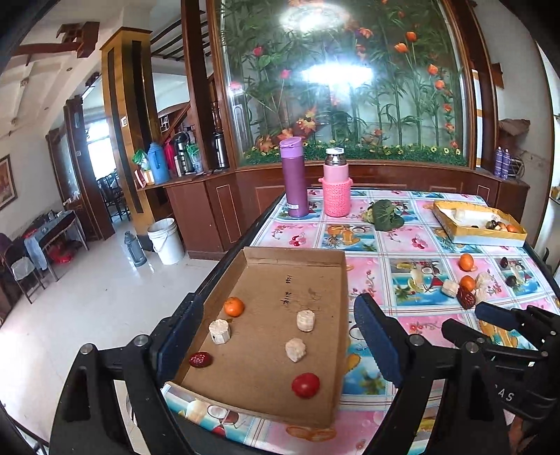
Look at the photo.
In this picture, how far from the camera is the shallow cardboard tray near (294,253)? Use inches. Maybe 16.2 in.
From where this photo was taken, how far away is the dark red date near (200,359)? Use inches. It's roughly 9.4 in from the lens.
Which of the red tomato near (305,385) and the pink knitted bottle near (336,187) is the camera farther from? The more distant is the pink knitted bottle.
Which one's further back, the purple flask near (295,177) or pixel (170,130)? Pixel (170,130) is further away.
